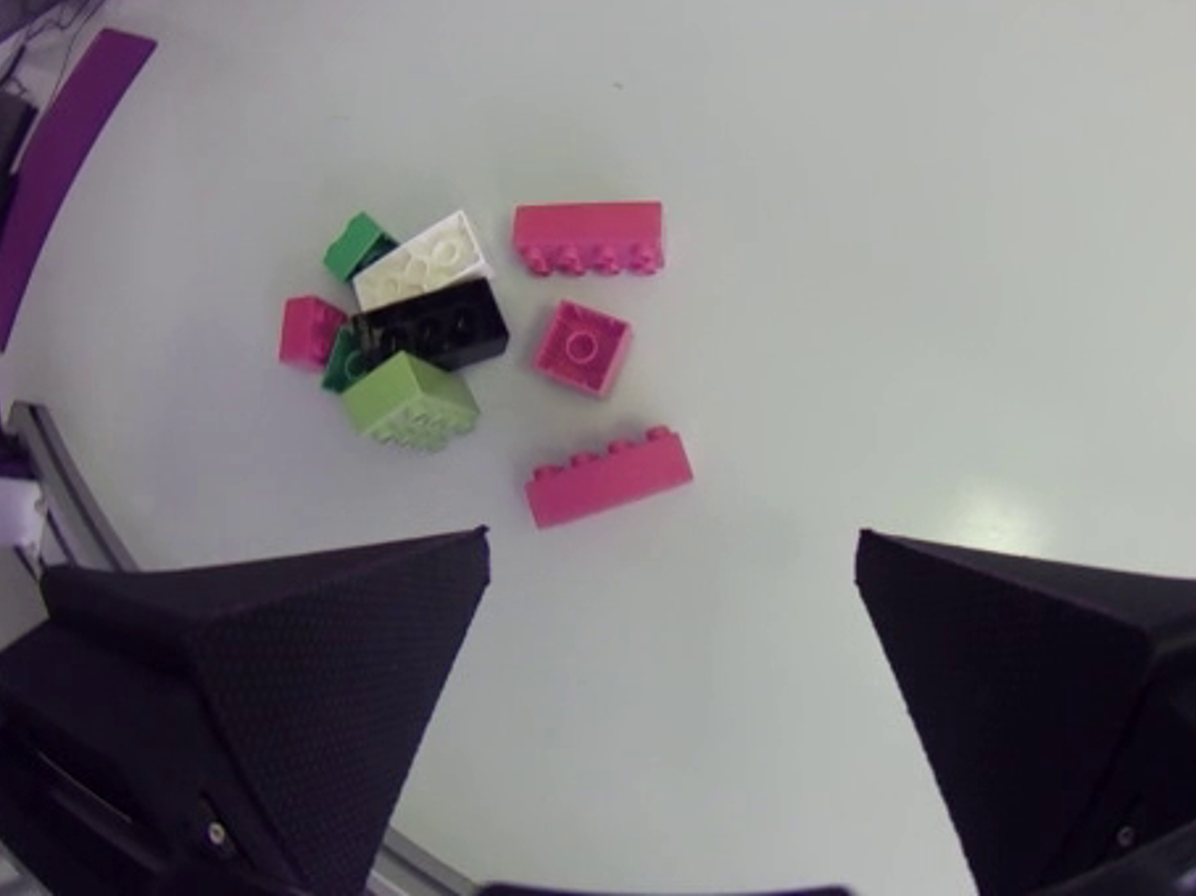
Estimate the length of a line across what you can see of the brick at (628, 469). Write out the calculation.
Physical size ~ 6.3 cm
Opposite edges: (530, 502), (685, 450)
Size in pixels = sqrt((685 - 530)**2 + (502 - 450)**2) = 163 px
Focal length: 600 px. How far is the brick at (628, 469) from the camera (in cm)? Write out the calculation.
Distance = focal length * physical size / size in pixels = 600 * 6.3 / 163 = 23.2 cm
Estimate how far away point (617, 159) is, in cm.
27.9
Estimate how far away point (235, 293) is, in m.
0.280
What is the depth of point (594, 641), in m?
0.243
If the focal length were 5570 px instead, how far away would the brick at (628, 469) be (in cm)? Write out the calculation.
Distance = focal length * physical size / size in pixels = 5570 * 6.3 / 163 = 215.3 cm
